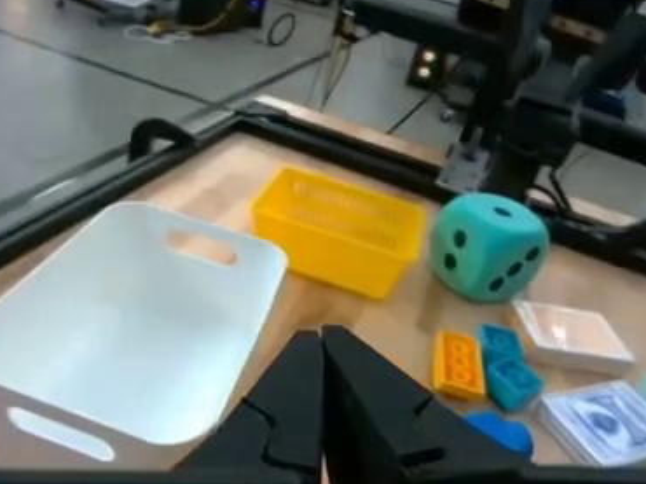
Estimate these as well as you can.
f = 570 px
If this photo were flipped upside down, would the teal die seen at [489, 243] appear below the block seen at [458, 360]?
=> yes
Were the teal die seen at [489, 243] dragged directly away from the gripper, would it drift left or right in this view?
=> right
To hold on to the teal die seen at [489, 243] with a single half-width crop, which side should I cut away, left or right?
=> left
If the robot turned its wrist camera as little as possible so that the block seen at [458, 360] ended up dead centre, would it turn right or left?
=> right
